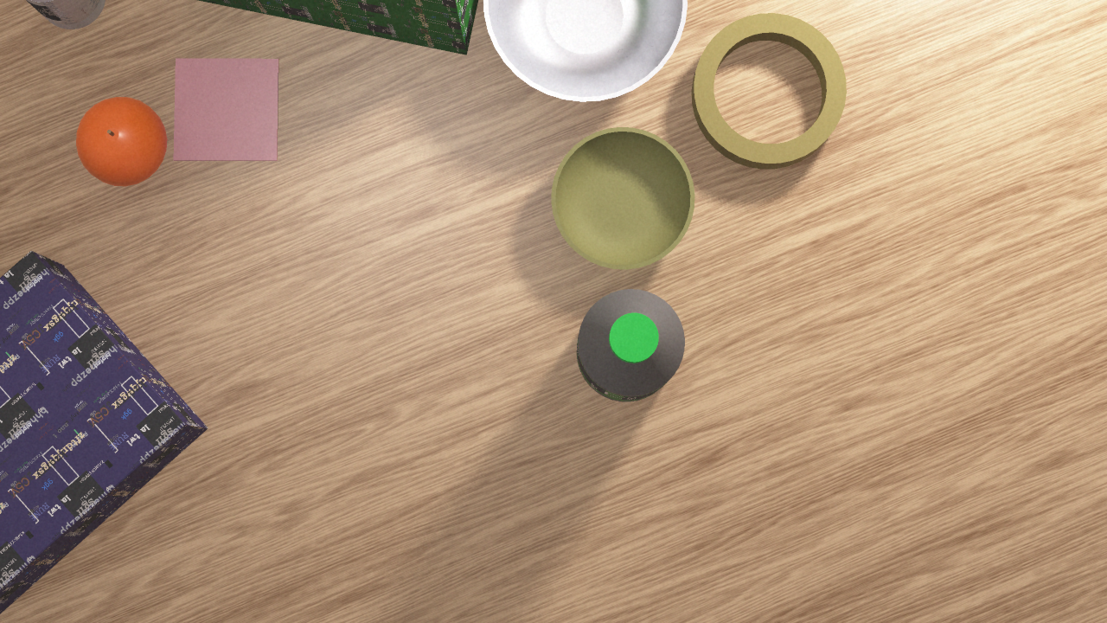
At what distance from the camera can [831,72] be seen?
1.329 meters

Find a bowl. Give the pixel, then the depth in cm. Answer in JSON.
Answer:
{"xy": [623, 198], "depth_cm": 134.2}

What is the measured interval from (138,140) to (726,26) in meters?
0.399

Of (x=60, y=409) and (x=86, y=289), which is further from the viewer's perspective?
(x=86, y=289)

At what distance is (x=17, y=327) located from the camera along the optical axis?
125.3 centimetres

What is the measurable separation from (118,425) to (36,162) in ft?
0.706

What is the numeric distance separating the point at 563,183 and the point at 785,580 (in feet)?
1.002

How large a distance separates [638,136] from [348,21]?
0.688 ft

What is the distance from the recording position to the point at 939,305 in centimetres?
133.9

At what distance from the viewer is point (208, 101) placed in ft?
4.428

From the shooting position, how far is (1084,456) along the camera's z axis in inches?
52.37

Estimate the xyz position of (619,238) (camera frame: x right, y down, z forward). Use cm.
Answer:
(4.5, -5.0, 133.9)

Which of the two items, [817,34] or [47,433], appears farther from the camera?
[817,34]

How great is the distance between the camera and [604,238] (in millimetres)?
1339

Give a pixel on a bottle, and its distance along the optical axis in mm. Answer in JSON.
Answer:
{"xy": [630, 345], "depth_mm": 1200}

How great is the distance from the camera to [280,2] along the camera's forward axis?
4.291ft

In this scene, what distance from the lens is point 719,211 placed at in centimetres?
134.5

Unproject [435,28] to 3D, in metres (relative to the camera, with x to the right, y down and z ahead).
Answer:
(-0.077, -0.185, 1.289)
